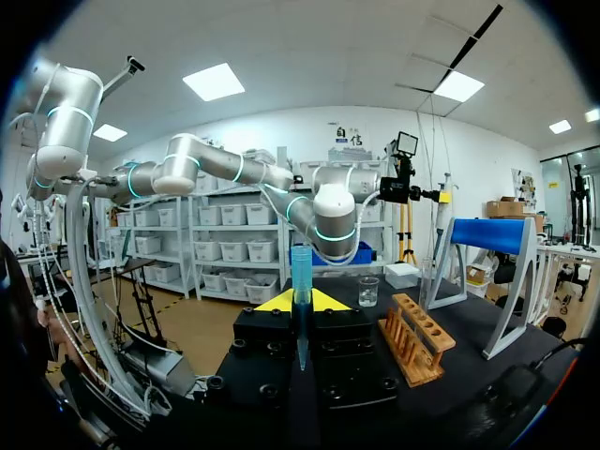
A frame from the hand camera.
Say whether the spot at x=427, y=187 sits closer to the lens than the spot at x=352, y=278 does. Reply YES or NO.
NO
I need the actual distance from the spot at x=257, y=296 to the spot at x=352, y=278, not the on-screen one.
Around 143 cm
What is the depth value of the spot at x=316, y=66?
Around 168 cm
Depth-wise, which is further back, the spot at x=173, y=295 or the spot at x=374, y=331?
The spot at x=173, y=295
